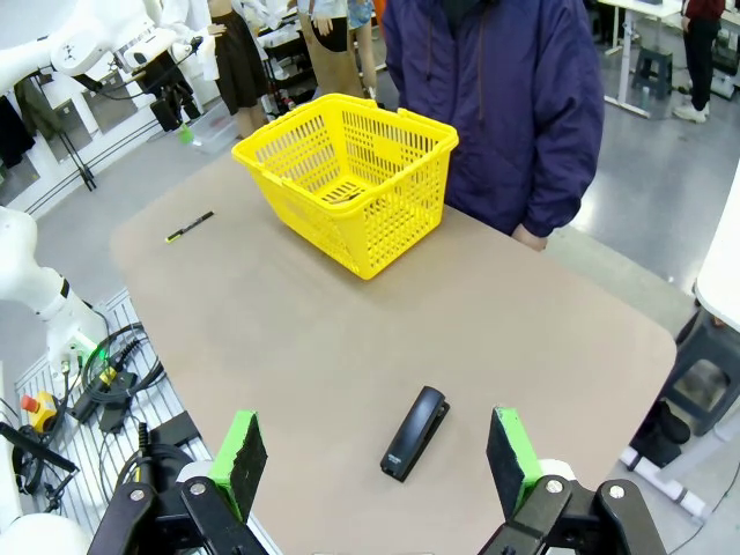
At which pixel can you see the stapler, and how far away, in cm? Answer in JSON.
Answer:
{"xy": [416, 433], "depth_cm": 47.0}

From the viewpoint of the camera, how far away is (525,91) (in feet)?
1.939

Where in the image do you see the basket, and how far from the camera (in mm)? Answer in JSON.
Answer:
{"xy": [343, 180], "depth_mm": 901}

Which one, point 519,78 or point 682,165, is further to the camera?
point 682,165

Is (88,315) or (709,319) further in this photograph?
(709,319)

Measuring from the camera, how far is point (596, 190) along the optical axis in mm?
2079

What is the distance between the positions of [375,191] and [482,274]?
0.781ft

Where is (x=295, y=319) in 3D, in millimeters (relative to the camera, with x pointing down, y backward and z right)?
(51, -681, -122)

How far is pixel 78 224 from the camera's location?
9.876 feet

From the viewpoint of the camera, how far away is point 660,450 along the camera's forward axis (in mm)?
1084

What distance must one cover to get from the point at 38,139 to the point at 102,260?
76.17 inches

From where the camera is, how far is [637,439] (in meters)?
1.143

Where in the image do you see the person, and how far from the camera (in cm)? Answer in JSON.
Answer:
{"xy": [498, 103], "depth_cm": 61.7}

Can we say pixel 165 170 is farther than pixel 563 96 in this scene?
Yes

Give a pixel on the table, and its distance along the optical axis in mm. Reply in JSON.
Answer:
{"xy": [346, 346], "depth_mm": 628}

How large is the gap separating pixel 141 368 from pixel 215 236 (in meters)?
0.354

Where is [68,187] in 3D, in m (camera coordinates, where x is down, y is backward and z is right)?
(-1.056, -3.512, -3.152)

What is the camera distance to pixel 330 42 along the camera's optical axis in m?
1.926

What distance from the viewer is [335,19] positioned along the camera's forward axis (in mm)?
1845

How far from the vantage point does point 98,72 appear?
119.44 inches

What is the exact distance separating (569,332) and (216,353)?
0.558m
